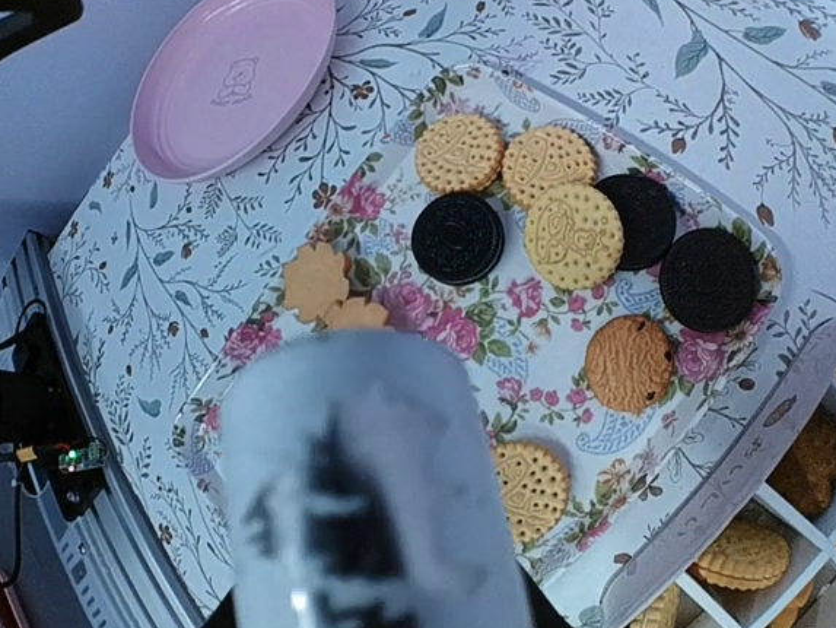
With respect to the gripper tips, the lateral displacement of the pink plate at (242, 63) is 0.10 m to the left.
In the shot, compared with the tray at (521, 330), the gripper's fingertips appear lower.
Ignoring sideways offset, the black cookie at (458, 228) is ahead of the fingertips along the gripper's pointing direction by 0.17 m.
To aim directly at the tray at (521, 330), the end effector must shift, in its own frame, down.
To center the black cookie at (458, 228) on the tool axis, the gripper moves 0.04 m to the right and 0.01 m up.
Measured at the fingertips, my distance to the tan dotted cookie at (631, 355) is 0.15 m.
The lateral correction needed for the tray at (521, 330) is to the right.
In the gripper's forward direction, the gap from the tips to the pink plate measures 0.34 m.
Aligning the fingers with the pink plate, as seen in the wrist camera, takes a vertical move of 0.10 m up.
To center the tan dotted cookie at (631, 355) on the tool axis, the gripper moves 0.11 m to the right and 0.02 m down.
